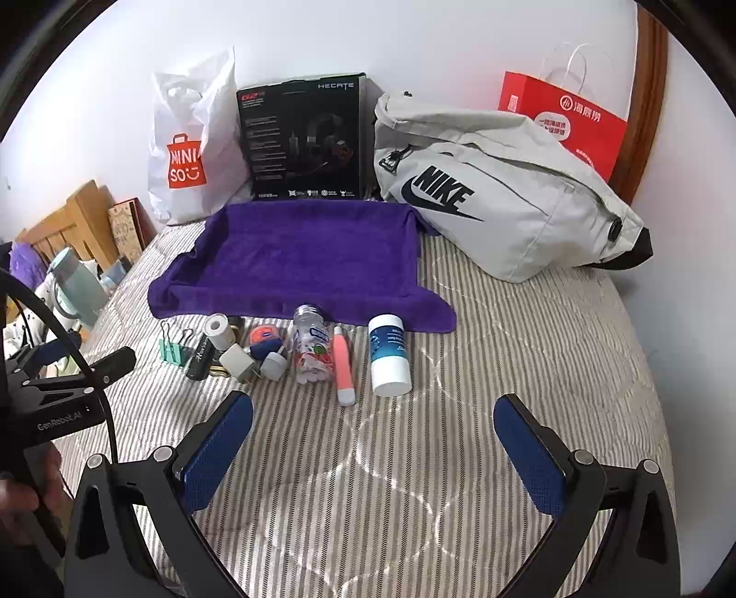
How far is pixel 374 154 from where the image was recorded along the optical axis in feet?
1.43

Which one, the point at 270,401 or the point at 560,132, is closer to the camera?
the point at 270,401

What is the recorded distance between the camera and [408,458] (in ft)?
0.73

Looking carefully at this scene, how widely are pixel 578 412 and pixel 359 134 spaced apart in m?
0.49

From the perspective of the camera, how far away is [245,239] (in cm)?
41.1

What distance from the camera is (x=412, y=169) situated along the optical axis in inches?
14.88

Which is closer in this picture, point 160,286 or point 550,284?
point 160,286

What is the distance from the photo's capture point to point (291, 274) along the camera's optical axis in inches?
14.17

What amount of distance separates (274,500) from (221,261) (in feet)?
1.10

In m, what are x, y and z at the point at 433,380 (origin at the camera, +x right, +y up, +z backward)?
(0.059, -0.067, -0.272)

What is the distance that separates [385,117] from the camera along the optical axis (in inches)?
13.06

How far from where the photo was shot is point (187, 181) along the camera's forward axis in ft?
1.24

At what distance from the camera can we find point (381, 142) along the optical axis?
0.40 m

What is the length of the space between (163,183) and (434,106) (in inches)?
19.39

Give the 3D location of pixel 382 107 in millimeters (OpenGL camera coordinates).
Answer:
(13, 302, -338)

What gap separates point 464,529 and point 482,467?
0.198 feet

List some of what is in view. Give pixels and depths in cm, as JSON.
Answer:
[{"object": "pink tube", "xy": [343, 368], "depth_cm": 26.8}, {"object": "red paper bag", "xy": [566, 124], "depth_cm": 30.3}, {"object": "white-and-blue bottle", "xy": [389, 354], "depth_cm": 25.4}]

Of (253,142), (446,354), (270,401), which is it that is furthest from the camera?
(253,142)
